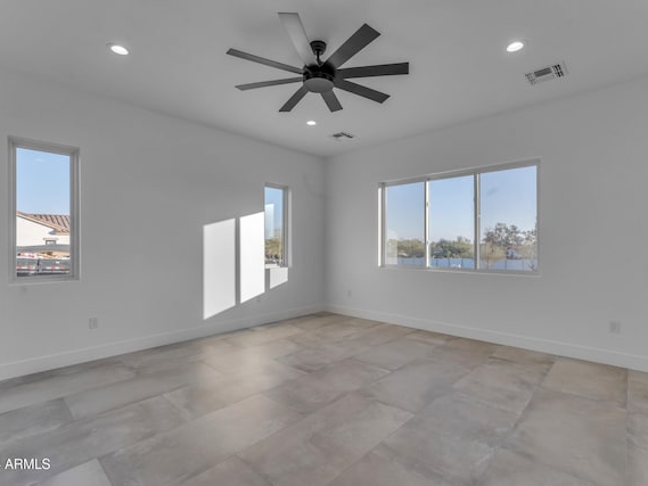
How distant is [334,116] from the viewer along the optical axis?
4459mm

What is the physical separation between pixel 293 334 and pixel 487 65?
157 inches

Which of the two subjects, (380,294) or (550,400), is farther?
(380,294)

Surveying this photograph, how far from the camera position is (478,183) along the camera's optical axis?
4.65 metres

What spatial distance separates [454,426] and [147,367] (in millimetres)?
3028

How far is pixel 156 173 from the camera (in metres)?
4.35

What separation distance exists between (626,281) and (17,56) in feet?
20.4

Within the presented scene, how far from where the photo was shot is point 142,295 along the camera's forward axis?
4.22 metres

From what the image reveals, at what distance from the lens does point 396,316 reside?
539cm

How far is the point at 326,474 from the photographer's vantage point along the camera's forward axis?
6.27 feet

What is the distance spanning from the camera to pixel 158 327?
4.34 meters

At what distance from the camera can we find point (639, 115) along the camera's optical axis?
132 inches

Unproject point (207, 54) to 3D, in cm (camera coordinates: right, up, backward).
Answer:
(-102, 166, -300)

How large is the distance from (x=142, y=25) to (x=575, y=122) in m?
4.36

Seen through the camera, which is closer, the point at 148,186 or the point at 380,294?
the point at 148,186

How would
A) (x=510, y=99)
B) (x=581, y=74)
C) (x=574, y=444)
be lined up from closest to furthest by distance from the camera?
(x=574, y=444) < (x=581, y=74) < (x=510, y=99)

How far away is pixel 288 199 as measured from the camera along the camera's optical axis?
604 centimetres

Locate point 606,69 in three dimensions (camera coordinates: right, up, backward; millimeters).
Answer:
(2713, 1660, -3166)

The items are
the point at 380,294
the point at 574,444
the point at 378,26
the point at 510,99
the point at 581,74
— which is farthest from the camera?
the point at 380,294

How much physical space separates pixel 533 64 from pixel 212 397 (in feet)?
13.6

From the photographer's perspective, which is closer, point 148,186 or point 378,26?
point 378,26

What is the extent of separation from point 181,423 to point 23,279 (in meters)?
2.51

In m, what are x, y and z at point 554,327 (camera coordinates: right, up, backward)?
(2.69, -0.99, -3.88)
